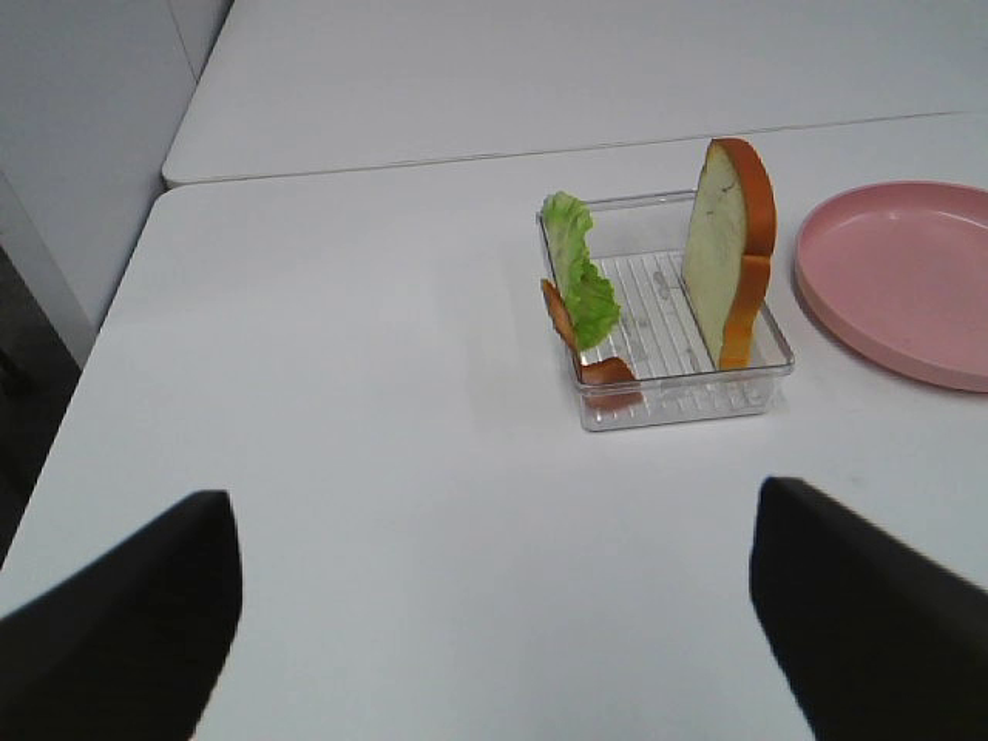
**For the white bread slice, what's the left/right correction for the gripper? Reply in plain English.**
About 6.0 in to the right, I think.

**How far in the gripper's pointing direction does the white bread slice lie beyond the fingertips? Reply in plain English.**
Looks like 13.9 in.

